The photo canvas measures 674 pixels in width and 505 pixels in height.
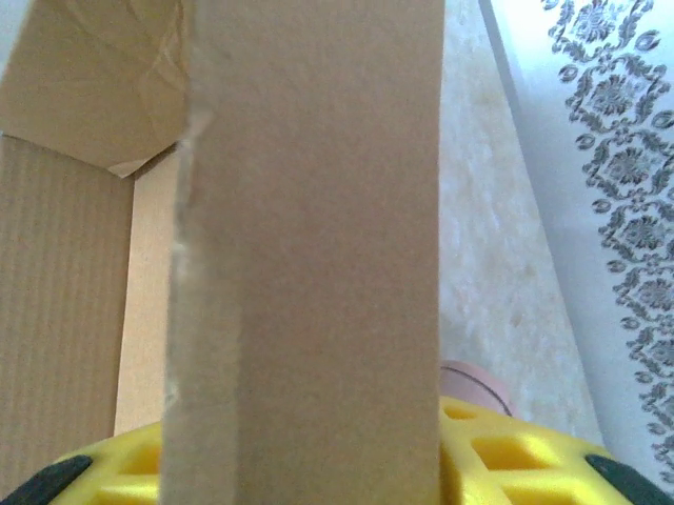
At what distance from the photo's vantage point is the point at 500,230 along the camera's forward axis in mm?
344

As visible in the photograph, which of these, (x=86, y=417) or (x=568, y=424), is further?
(x=568, y=424)

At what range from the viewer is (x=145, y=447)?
0.227 feet

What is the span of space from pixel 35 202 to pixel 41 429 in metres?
0.086

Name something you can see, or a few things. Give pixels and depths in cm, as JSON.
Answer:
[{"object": "paper box", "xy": [317, 264], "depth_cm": 5.4}]

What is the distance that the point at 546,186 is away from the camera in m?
0.388

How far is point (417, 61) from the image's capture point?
0.062 metres

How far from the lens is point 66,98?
0.447 ft

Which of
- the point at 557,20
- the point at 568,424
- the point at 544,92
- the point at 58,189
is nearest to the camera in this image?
the point at 58,189

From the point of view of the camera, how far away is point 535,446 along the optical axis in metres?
0.069

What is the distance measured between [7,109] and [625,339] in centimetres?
48.7

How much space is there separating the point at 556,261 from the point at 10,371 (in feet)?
1.380

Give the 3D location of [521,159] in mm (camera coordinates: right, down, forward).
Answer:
(167, -88, 372)

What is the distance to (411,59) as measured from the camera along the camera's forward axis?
2.43 inches

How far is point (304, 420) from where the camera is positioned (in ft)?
0.169

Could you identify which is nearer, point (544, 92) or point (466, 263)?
point (466, 263)

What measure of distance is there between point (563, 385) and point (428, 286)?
1.328ft

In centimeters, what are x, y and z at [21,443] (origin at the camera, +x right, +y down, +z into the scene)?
(-11.6, 6.9, 15.1)
